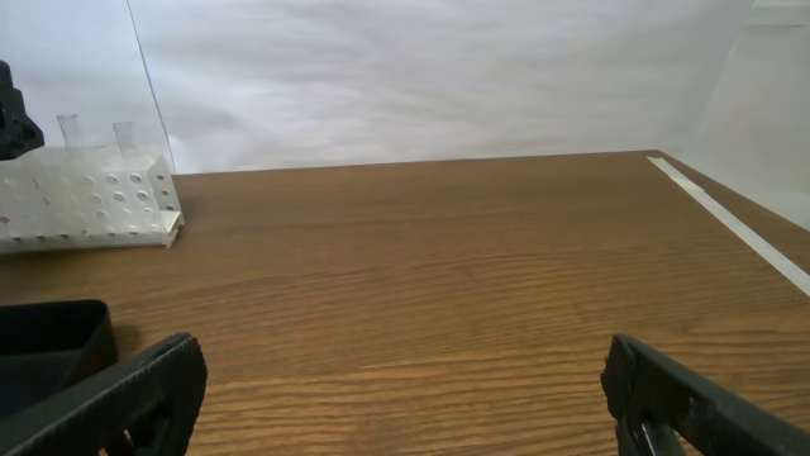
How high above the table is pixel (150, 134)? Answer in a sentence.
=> It's 5.9 centimeters up.
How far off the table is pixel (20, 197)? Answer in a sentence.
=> It's 6.4 centimeters up.
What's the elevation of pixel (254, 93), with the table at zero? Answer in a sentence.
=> It's 11.1 centimeters up.
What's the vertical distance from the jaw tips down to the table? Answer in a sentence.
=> I'd estimate 17.6 centimeters.
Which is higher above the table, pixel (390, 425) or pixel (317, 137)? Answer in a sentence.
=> It's pixel (317, 137).
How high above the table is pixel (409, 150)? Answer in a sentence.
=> It's 1.8 centimeters up.
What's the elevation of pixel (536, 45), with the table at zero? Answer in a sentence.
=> Its height is 16.9 centimeters.
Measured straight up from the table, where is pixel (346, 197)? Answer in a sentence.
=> Its height is 0.0 centimeters.
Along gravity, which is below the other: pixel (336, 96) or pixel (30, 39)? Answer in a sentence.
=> It's pixel (336, 96).
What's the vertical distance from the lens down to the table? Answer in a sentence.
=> The camera is at 25.3 centimeters.
